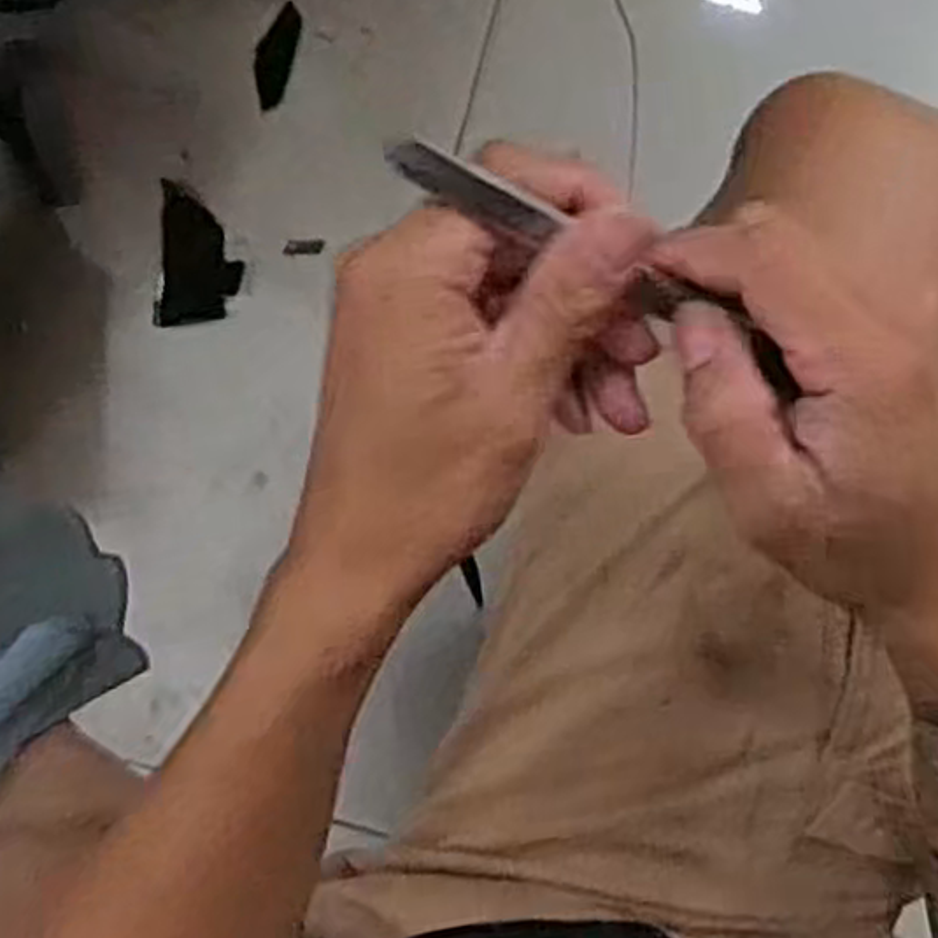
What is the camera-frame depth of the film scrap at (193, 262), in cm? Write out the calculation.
Opposite edges: (176, 181), (168, 328)
Physical size parallel to the image plane ~ 9.2 cm
Size in pixels = sqrt((176 - 168)**2 + (328 - 181)**2) = 147 px
Focal length ~ 1220 px
Depth = focal length * physical size / size in pixels = 1220 * 9.2 / 147 = 76.4 cm
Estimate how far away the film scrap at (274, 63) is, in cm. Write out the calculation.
Opposite edges: (291, 1), (261, 112)
Physical size parallel to the image plane ~ 7.1 cm
Size in pixels = sqrt((291 - 261)**2 + (112 - 1)**2) = 115 px
Depth = focal length * physical size / size in pixels = 1220 * 7.1 / 115 = 75.3 cm
